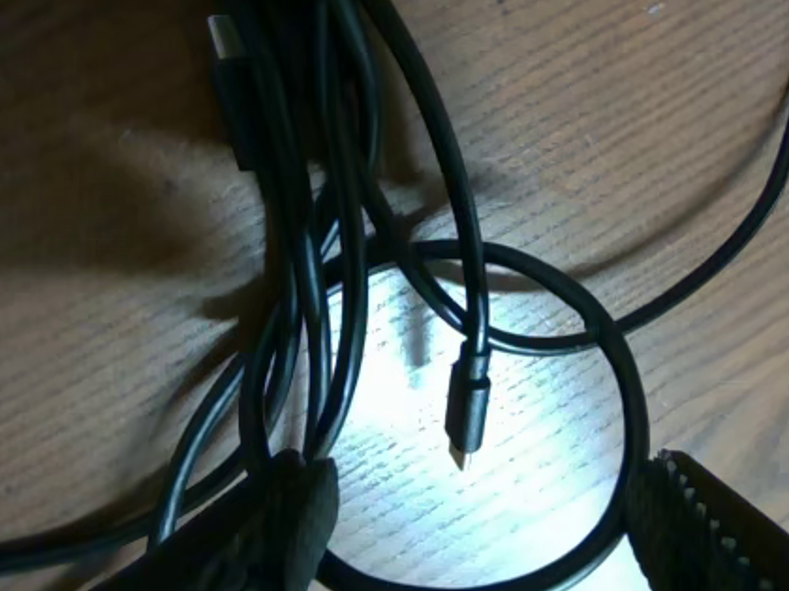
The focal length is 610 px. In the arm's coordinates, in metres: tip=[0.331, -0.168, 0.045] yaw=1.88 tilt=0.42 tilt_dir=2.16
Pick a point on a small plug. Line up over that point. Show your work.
Small plug: pixel (468, 374)
Going straight down, the gripper lands at: (386, 340)
Offset right in the picture ≈ 0.012 m
Offset up in the picture ≈ 0.000 m
Picture right, in the arm's axes = (cos(yaw), sin(yaw)) = (cos(1.88), sin(1.88)) = (-0.304, 0.953)
Picture up, in the arm's axes = (-sin(yaw), cos(yaw)) = (-0.953, -0.304)
Move = offset right · picture right + offset up · picture up = 0.012 · (-0.304, 0.953) + 0.000 · (-0.953, -0.304) = (-0.004, 0.011) m
Goal = tip + move = (0.331, -0.168) + (-0.004, 0.011) = (0.327, -0.157) m
Length of the move = √((-0.004)² + 0.011²) = 0.012 m
Already lined up (within 0.02 m)? 0.012 < 0.02, so yes
